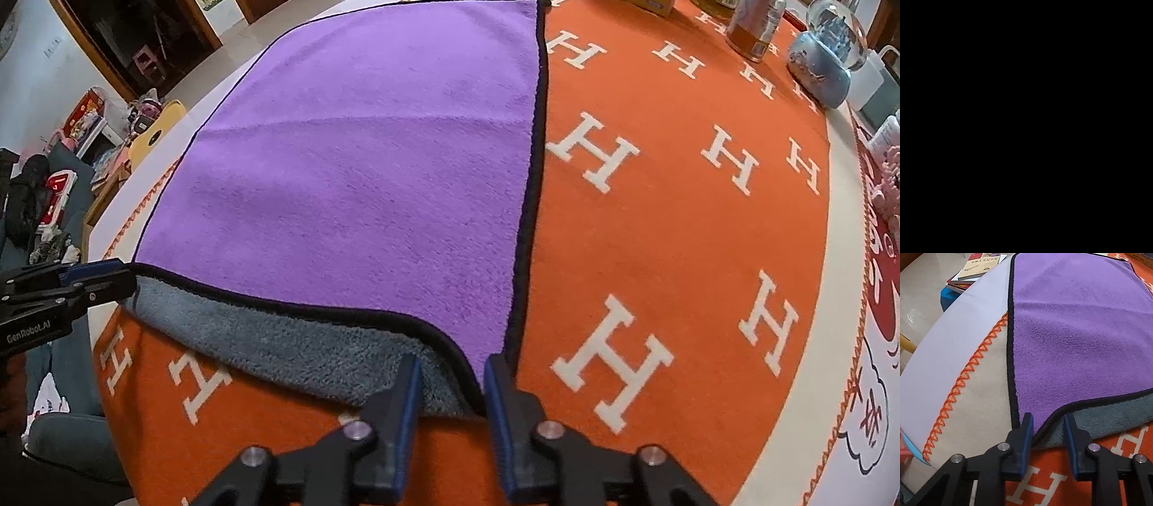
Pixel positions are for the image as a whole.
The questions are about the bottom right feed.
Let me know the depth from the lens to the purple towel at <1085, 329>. around 17.2 cm
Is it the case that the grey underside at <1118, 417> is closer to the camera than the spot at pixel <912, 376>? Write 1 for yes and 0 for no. 1
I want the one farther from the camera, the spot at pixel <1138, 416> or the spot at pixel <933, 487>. the spot at pixel <1138, 416>
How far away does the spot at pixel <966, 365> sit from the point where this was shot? around 16.2 cm
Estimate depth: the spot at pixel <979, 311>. around 18.6 cm
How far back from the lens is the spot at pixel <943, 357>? around 16.5 cm
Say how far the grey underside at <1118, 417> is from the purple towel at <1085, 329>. around 11.0 cm
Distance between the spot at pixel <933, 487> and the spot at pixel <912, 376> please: around 15.7 cm
